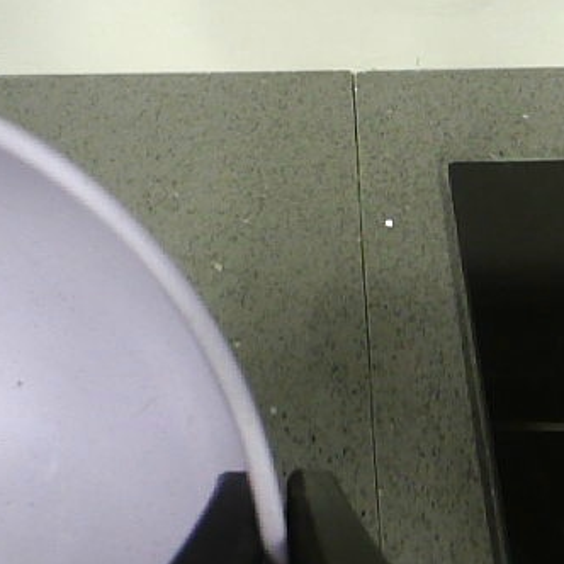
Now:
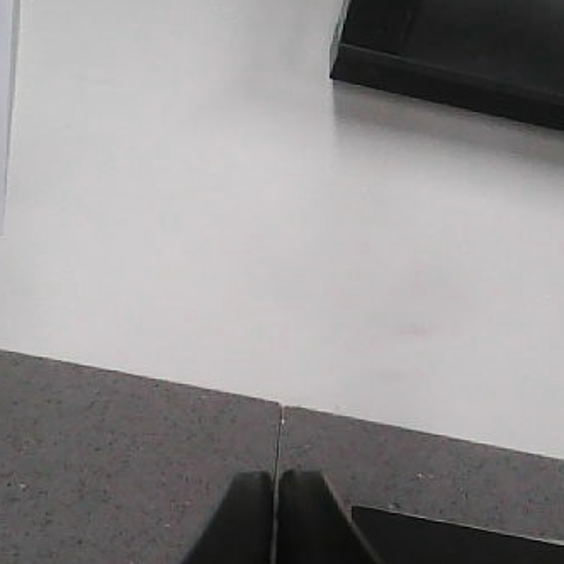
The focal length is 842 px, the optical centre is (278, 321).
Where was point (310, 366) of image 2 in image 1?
[376, 15]
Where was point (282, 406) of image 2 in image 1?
[354, 74]
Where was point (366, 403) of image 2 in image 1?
[450, 48]
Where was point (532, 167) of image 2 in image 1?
out of view
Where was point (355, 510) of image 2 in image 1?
[453, 167]
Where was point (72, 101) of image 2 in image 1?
out of view
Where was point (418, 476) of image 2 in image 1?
[523, 118]
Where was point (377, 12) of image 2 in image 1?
out of view
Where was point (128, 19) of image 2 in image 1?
out of view
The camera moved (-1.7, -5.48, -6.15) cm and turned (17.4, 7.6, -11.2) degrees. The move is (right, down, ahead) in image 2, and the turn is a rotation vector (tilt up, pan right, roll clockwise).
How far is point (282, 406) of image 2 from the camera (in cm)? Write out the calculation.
In image 1: (354, 74)
Lens distortion: small
With the camera's turn undone = (354, 74) rotated by (-17.4, -7.6, 11.2) degrees = (261, 344)
Disparity in y = 344 - 406 = -62 px
Pixels from centre = 344 - 321 = 23 px
Depth = (focal length * move down - pixels from centre * move ahead) / disparity = (842 * (-5.48) - 23 * (-6.15)) / (-62) = (-4614.16 - (-141.45)) / (-62) = -4472.71 / (-62) = 72.1 cm
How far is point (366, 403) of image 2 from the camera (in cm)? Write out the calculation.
In image 1: (450, 48)
Lens distortion: small
With the camera's turn undone = (450, 48) rotated by (-17.4, -7.6, 11.2) degrees = (353, 339)
Disparity in y = 339 - 403 = -64 px
Pixels from centre = 339 - 321 = 18 px
Depth = (focal length * move down - pixels from centre * move ahead) / disparity = (842 * (-5.48) - 18 * (-6.15)) / (-64) = (-4614.16 - (-110.7)) / (-64) = -4503.46 / (-64) = 70.4 cm
